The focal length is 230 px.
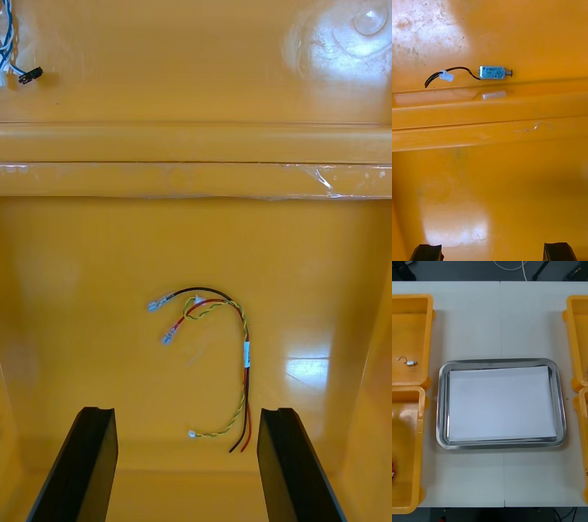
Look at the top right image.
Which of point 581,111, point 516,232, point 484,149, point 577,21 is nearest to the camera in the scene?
point 581,111

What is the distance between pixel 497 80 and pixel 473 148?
6.8 cm

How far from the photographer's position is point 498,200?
0.775 feet

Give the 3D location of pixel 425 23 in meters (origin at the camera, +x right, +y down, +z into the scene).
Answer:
(-0.054, -0.089, 0.199)

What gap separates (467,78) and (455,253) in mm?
193

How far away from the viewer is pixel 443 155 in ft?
0.75

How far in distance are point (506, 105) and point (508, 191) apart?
115 millimetres

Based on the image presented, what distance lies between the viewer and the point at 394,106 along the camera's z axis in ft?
0.53

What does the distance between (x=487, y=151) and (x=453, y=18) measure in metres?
0.12

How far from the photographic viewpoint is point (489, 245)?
0.25 m

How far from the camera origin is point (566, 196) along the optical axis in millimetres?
231

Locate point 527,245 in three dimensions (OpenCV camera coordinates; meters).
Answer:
(0.041, 0.128, 0.248)

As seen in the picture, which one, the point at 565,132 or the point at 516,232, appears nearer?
the point at 565,132

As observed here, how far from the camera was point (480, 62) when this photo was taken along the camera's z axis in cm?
20.3

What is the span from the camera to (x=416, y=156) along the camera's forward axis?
230mm

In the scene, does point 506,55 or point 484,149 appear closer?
point 506,55

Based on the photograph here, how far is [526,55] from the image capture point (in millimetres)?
200

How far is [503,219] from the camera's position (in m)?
0.24

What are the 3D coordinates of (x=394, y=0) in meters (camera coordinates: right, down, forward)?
(-0.078, -0.106, 0.196)

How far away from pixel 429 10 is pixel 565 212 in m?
0.23

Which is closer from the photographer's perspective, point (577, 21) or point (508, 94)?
point (508, 94)

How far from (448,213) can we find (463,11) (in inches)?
7.63

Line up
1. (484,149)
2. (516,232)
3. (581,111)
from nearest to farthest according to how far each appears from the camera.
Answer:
(581,111)
(484,149)
(516,232)
